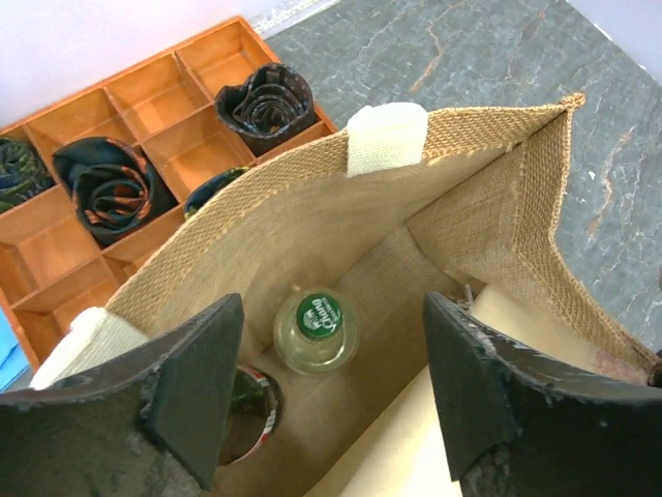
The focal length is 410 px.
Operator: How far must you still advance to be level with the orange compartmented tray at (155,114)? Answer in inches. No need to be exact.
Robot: ~13 inches
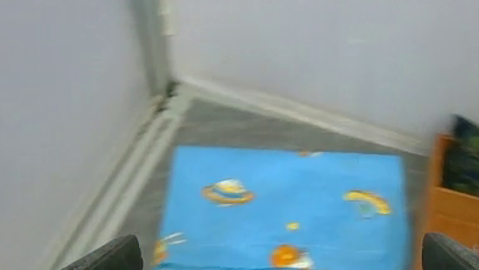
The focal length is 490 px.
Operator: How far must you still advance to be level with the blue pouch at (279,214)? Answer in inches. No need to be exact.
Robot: ~10 inches
